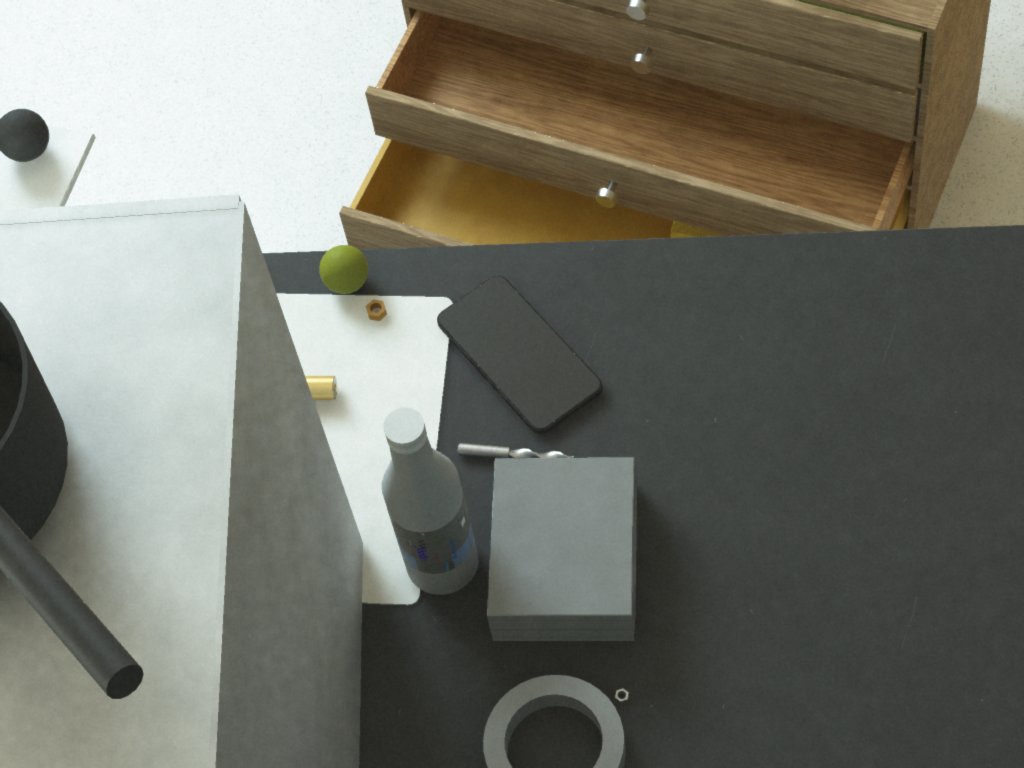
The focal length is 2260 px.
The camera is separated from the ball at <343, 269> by 1.95 m.
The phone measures 0.07 m across.
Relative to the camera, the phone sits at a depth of 1.93 m.
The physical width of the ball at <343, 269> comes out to 0.04 m.
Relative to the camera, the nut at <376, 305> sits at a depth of 1.97 m.
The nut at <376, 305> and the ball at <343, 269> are 0.05 m apart.
